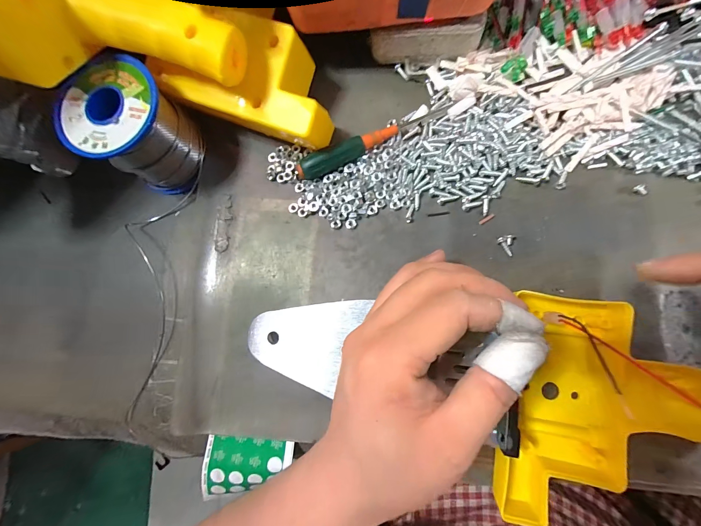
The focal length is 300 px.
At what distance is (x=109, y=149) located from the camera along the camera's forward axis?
17.9cm

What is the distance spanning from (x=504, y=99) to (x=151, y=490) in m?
1.342

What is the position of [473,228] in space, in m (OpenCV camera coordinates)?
(0.084, -0.024, 0.207)

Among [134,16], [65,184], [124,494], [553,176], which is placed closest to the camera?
[134,16]

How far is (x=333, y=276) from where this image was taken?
21.2 centimetres

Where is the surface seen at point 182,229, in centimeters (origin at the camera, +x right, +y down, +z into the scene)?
(-12.7, -2.5, 22.9)

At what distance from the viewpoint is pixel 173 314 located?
0.725 ft

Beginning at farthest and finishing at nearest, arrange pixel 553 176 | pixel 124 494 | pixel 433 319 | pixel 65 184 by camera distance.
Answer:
pixel 124 494, pixel 65 184, pixel 553 176, pixel 433 319

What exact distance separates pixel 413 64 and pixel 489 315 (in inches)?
7.58

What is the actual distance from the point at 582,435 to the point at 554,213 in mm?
136

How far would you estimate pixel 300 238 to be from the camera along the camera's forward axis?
0.718 feet

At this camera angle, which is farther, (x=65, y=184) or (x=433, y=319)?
(x=65, y=184)

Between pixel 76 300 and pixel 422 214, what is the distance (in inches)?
10.41

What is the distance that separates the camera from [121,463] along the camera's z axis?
0.951 metres

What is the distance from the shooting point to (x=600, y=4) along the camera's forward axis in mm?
201

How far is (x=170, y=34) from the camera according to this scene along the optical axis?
0.164 meters

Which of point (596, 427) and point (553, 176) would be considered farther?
point (553, 176)

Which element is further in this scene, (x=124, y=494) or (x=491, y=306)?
(x=124, y=494)

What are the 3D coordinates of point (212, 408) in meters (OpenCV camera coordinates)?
(-0.096, 0.101, 0.210)

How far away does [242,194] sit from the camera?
232 millimetres

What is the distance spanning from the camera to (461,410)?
0.118 m

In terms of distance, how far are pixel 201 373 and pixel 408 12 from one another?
0.271m

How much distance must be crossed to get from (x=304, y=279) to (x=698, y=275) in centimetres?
19.8
